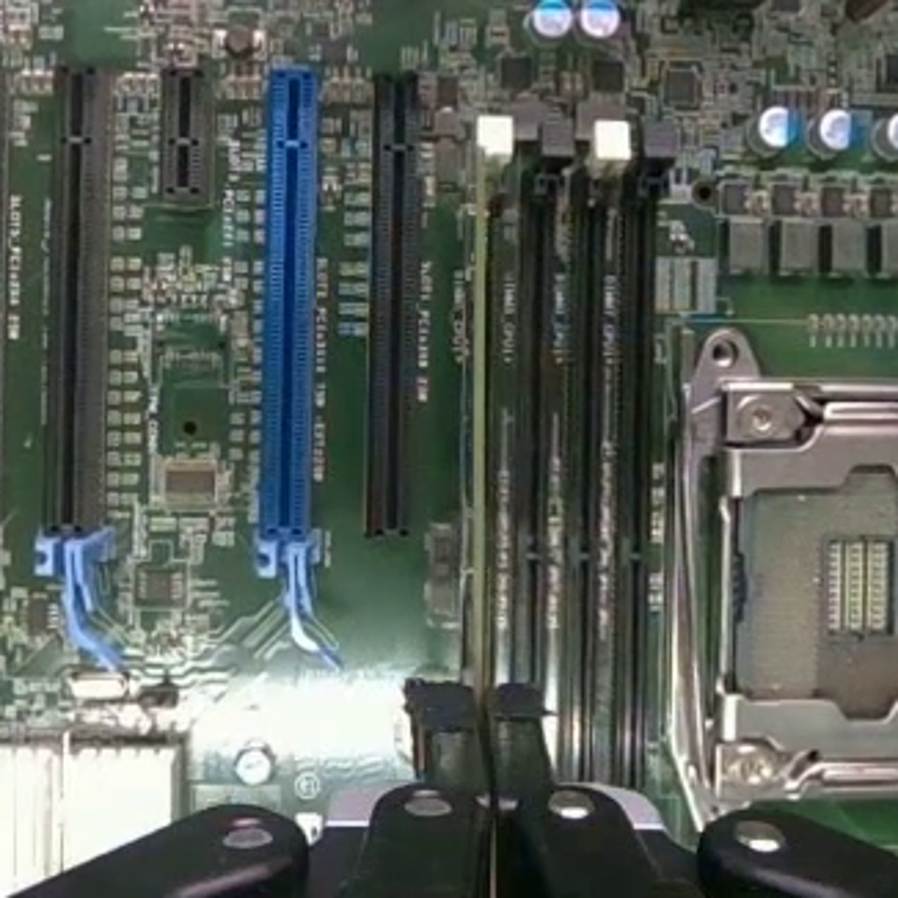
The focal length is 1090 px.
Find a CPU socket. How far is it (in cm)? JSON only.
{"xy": [858, 593], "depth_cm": 21.8}
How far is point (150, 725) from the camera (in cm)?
21.3
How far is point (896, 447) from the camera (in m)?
0.22
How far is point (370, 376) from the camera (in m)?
0.21
